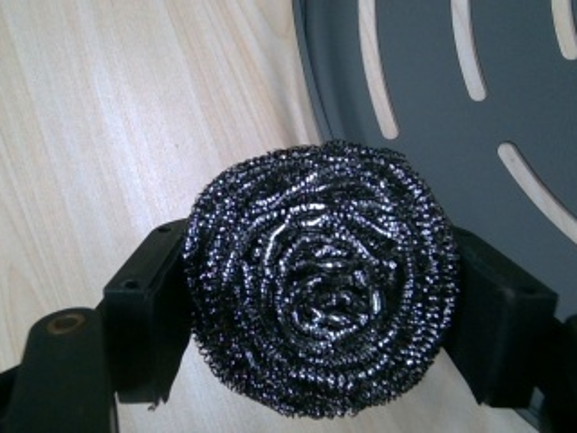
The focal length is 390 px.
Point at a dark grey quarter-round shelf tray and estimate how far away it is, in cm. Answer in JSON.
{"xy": [545, 87], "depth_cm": 16.5}
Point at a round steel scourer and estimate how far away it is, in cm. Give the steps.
Location: (321, 260)
Edges: (193, 298), (457, 263)
Size in pixels = √((457 − 193)² + (298 − 263)²) = 266 px
True size ≈ 4.5 cm
Depth = focal length × true size ÷ size in pixels = 390 × 4.5 ÷ 266 = 6.6 cm
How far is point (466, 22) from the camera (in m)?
0.171
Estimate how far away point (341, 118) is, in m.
0.176
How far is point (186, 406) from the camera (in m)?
0.183
